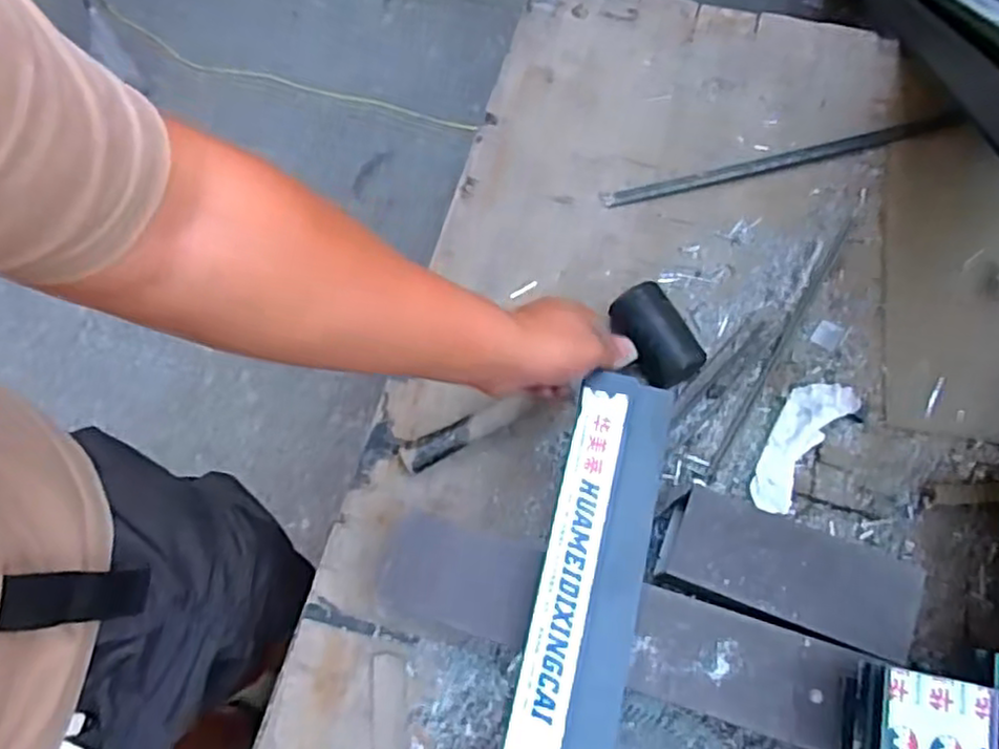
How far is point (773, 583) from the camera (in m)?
0.58
